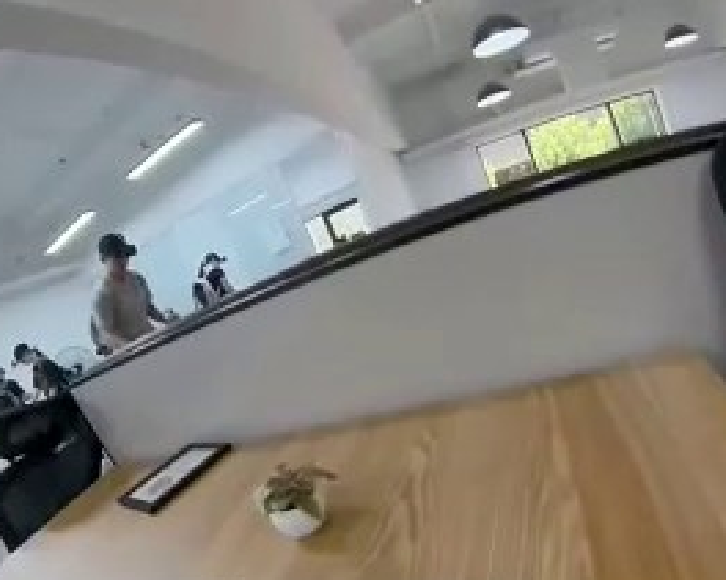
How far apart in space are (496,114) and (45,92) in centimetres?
587.0

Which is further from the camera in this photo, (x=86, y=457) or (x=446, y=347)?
(x=86, y=457)

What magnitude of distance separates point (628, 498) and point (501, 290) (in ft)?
1.058

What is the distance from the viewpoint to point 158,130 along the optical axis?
15.975 feet

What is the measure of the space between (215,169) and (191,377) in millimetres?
5245

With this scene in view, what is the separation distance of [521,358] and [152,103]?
17.565ft

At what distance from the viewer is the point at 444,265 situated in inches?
23.02

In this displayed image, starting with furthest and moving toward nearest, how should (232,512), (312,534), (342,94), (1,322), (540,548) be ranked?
(1,322), (342,94), (232,512), (312,534), (540,548)

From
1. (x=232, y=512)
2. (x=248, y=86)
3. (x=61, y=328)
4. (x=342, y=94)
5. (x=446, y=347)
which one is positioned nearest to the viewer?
(x=232, y=512)

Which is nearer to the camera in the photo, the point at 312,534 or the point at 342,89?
the point at 312,534

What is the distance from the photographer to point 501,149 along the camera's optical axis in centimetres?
659.7

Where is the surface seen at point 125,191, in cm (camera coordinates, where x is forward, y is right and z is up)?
(577.5, -347.3, 163.6)

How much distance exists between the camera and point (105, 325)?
2.371 metres

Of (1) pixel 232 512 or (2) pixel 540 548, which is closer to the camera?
(2) pixel 540 548

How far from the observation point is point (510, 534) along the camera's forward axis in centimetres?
31.0

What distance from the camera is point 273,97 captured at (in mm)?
2957

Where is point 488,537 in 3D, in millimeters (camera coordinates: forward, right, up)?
(316, 117, -209)

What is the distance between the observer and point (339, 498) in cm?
45.1

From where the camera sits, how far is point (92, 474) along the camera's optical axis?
1.012 meters

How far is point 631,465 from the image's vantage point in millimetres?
337

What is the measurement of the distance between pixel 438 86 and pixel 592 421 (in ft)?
22.948

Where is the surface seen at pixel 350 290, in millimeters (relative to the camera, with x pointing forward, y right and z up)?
(628, -18, 1)

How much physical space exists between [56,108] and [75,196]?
2.171 metres
